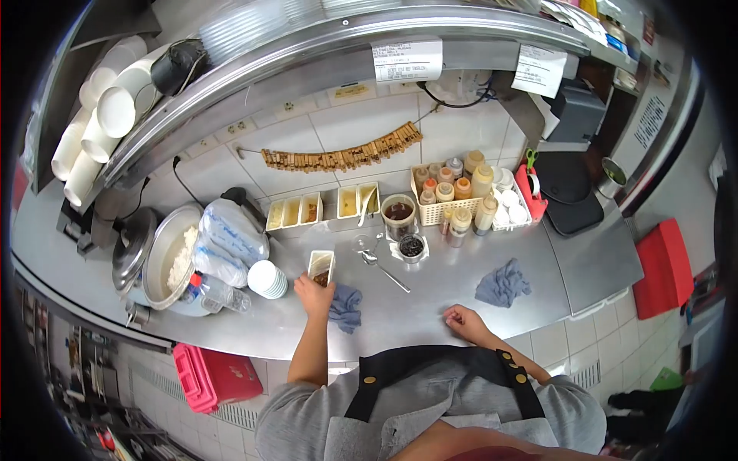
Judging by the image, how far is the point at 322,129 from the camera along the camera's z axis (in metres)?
0.624

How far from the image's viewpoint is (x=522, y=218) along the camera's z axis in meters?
0.731

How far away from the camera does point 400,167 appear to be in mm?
829

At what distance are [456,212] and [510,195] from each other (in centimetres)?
31.4

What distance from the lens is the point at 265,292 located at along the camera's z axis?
668 millimetres

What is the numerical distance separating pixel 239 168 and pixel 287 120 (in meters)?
0.300

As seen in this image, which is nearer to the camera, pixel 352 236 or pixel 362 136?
pixel 362 136

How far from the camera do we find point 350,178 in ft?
2.775

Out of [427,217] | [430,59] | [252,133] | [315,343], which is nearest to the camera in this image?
[430,59]

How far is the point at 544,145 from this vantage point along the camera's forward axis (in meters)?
0.380

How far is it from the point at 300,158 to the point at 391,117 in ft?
1.017

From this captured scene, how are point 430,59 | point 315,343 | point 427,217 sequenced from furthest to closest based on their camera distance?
point 427,217
point 315,343
point 430,59

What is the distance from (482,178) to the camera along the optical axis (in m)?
0.632

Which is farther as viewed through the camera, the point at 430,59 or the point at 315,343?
the point at 315,343

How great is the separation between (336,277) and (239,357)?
1.046m

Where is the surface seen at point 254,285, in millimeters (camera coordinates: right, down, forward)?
(-387, 176, 682)

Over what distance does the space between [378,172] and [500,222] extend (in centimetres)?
46.9

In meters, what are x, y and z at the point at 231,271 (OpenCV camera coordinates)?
(-0.462, 0.133, 0.658)

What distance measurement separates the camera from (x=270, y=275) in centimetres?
69.1

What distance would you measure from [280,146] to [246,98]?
0.471 metres

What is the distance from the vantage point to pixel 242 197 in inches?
29.25

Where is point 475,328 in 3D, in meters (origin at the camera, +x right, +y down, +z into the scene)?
(0.245, 0.235, 0.496)

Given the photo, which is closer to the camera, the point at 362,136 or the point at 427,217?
the point at 362,136
